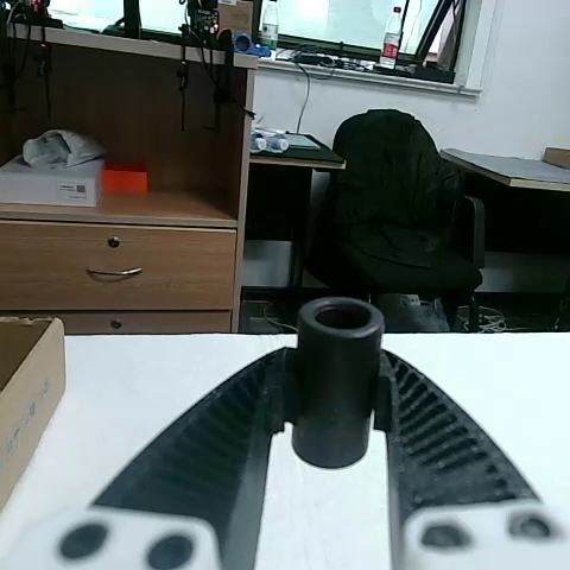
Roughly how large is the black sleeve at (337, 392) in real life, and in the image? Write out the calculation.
Actual size ~ 4.2 cm
Edge pixels: (334, 468), (341, 298)
Size in the image = sqrt((341 - 334)**2 + (468 - 298)**2) = 170 px
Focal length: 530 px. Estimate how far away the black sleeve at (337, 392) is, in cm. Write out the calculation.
Depth = focal length * actual size / size in the image = 530 * 4.2 / 170 = 13.1 cm
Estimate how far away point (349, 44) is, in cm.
207.9
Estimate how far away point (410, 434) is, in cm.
10.0
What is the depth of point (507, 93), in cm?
219.5
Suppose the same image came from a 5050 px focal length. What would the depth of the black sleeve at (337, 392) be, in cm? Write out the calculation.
Depth = focal length * actual size / size in the image = 5050 * 4.2 / 170 = 124.8 cm
